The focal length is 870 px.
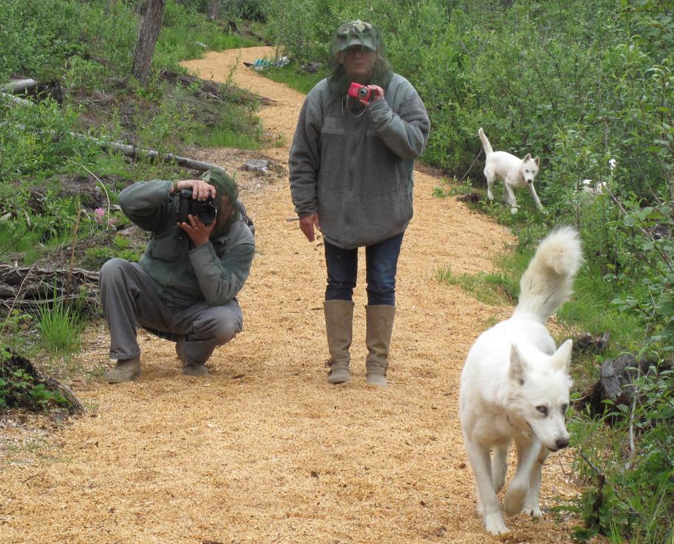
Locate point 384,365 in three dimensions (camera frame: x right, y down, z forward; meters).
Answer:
(0.30, 0.59, 5.48)

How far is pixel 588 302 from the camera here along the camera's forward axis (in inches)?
296

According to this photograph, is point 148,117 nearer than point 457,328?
No

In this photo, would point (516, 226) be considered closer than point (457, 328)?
No

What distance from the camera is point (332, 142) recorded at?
5221 millimetres

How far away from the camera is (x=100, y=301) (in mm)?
6334

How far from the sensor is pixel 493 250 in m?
9.51

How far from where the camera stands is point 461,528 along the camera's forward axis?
3549 mm

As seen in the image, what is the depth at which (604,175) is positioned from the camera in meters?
6.71

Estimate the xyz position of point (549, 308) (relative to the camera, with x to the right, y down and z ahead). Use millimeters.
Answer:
(1025, 175, 4177)

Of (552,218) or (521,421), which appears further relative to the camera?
(552,218)

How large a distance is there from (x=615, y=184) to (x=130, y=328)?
12.2ft

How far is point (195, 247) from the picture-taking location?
524 cm

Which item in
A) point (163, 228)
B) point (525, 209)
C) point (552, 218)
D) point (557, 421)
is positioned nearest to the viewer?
point (557, 421)

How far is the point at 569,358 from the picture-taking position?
10.8ft

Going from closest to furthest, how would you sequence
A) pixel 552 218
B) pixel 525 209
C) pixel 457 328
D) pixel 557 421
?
pixel 557 421 < pixel 457 328 < pixel 552 218 < pixel 525 209

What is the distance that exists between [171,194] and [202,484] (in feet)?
6.62

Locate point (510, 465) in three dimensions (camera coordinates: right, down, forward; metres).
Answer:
(0.88, 0.98, 4.41)

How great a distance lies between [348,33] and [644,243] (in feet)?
7.84

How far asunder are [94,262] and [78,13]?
1175cm

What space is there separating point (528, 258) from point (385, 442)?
5025mm

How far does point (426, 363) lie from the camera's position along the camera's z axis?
19.8 feet

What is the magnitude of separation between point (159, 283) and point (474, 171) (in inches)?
357
